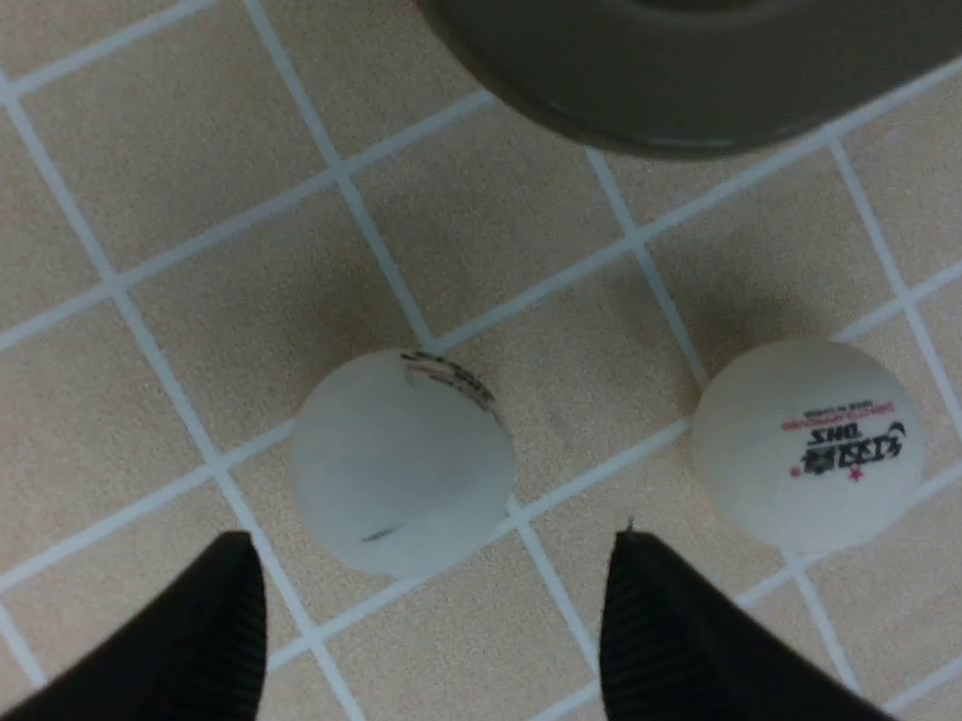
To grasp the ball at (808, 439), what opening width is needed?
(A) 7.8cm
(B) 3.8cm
(B)

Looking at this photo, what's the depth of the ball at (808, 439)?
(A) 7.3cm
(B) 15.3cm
(B)

